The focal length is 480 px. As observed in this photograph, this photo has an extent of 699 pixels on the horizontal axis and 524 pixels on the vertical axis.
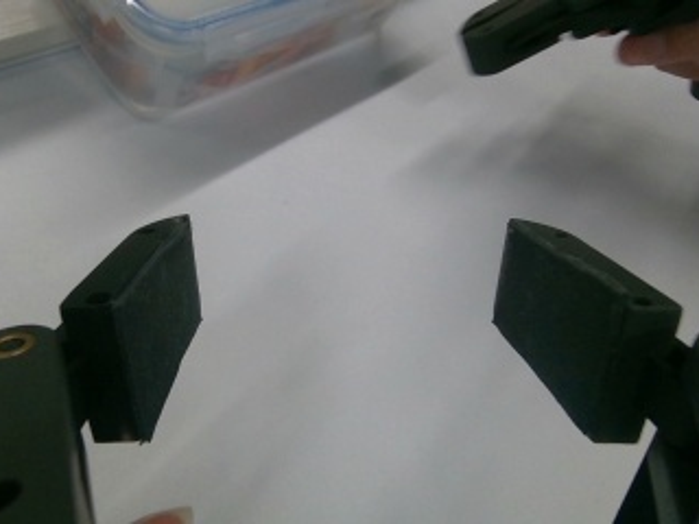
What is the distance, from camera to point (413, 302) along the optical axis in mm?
203

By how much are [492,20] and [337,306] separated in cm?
14.4

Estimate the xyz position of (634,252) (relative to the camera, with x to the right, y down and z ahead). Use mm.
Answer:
(154, -5, 268)

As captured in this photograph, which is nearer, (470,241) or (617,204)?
(470,241)

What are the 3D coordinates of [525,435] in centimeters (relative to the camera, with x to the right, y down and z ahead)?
(6.7, 6.7, 18.6)

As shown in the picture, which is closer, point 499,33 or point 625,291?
point 625,291

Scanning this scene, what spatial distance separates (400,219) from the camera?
0.744ft

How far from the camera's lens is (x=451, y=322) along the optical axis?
8.04 inches

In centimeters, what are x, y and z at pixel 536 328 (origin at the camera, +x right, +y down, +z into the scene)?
(3.8, 1.4, 9.9)

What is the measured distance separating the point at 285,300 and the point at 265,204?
4.8cm

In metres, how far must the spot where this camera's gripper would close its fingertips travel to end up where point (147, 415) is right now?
0.05

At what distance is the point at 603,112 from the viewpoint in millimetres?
340

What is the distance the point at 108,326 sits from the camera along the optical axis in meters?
0.07

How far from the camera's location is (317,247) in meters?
0.20

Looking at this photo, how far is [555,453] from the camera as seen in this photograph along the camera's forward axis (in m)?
0.19

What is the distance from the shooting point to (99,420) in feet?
0.24

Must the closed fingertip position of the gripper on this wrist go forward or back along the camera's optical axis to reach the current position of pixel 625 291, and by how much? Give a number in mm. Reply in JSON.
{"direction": "back", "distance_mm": 29}

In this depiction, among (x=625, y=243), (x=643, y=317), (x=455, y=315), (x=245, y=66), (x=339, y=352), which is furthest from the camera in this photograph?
(x=625, y=243)

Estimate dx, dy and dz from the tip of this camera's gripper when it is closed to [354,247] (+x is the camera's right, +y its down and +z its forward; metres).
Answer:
(0.005, -0.002, 0.102)

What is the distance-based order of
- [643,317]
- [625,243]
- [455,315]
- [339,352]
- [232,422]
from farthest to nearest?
[625,243] → [455,315] → [339,352] → [232,422] → [643,317]

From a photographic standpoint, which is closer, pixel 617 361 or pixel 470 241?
pixel 617 361

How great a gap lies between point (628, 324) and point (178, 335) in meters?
0.08

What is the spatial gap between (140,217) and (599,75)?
349mm

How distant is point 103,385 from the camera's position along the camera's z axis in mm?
72

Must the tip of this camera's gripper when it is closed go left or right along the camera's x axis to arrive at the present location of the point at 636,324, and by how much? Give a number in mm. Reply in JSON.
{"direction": "right", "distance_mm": 47}

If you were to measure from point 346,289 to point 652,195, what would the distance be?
0.22 metres

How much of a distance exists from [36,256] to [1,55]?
103mm
